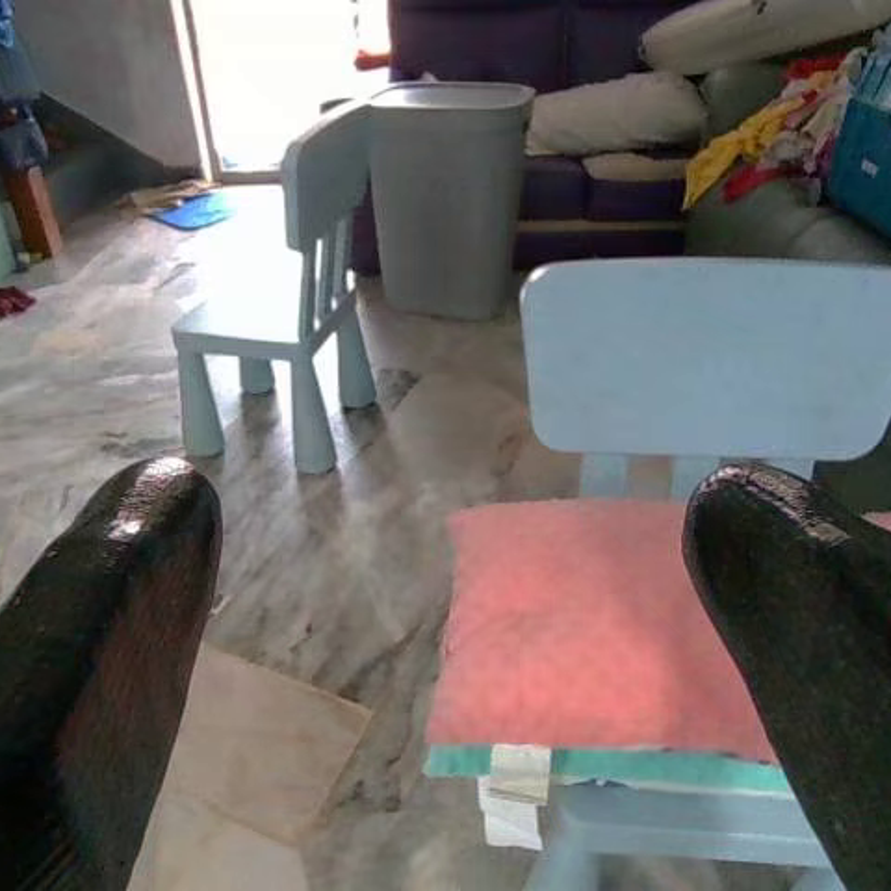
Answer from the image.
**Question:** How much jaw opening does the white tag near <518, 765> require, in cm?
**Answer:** roughly 4.7 cm

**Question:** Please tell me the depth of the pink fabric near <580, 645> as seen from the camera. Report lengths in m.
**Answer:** roughly 0.611 m

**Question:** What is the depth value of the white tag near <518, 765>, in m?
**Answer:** roughly 0.593 m

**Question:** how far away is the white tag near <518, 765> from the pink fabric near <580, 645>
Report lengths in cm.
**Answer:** roughly 10.6 cm

